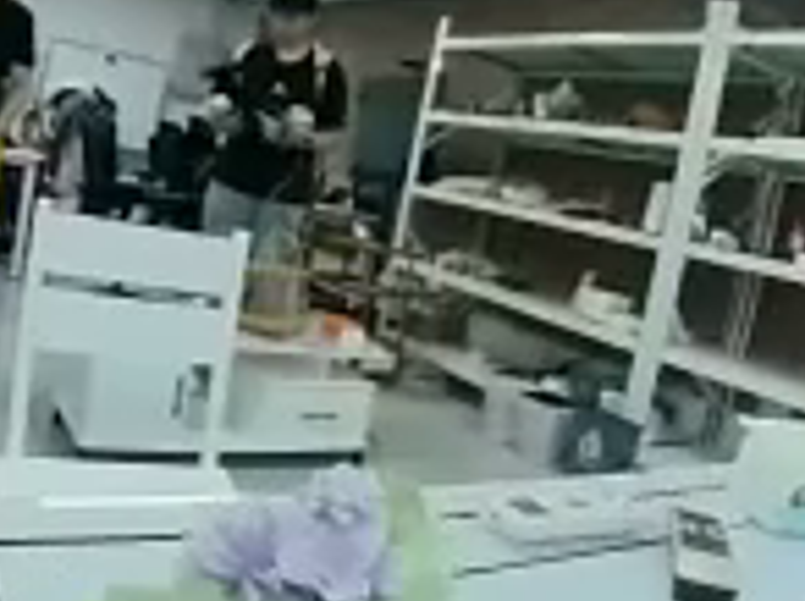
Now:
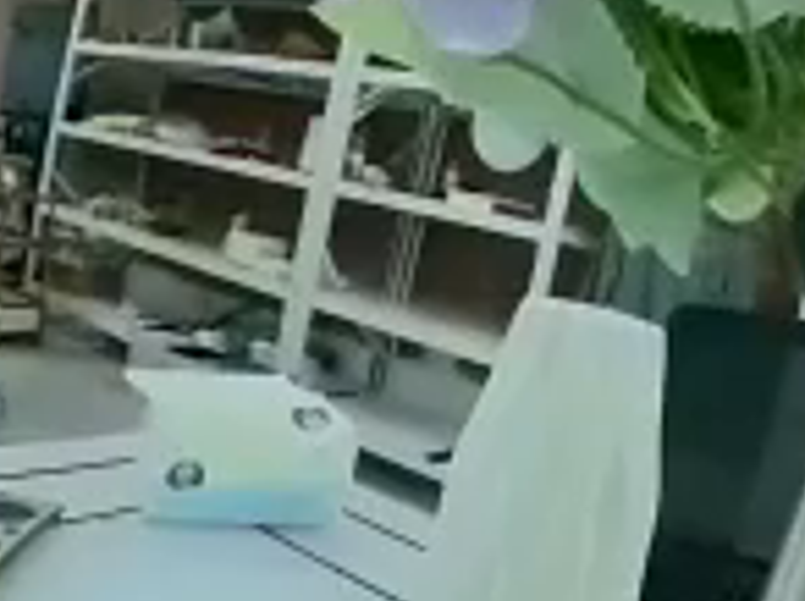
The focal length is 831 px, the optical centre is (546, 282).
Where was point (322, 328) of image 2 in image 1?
[664, 379]
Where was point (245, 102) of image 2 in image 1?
[586, 167]
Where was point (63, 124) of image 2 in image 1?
[415, 186]
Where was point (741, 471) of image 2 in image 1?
out of view
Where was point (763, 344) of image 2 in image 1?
out of view
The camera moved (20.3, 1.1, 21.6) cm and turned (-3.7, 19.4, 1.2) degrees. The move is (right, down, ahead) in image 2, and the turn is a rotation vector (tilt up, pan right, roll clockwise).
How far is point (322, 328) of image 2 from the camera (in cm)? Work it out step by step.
In image 1: (664, 379)
Lens distortion: small
With the camera's turn undone = (664, 379) rotated by (3.7, -19.4, -1.2) degrees = (381, 326)
Parallax in x = 381 - 322 = 59 px
Pixels from centre = 381 - 546 = -165 px
Depth = (focal length * move right - pixels from centre * move ahead) / parallax = (831 * 20.3 - (-165) * 21.6) / 59 = (16869.3 - (-3564)) / 59 = 20433.3 / 59 = 346.3 cm
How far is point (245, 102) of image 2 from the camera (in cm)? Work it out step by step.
In image 1: (586, 167)
Lens distortion: too large to triangulate
Depth by eye ~ 381.5 cm
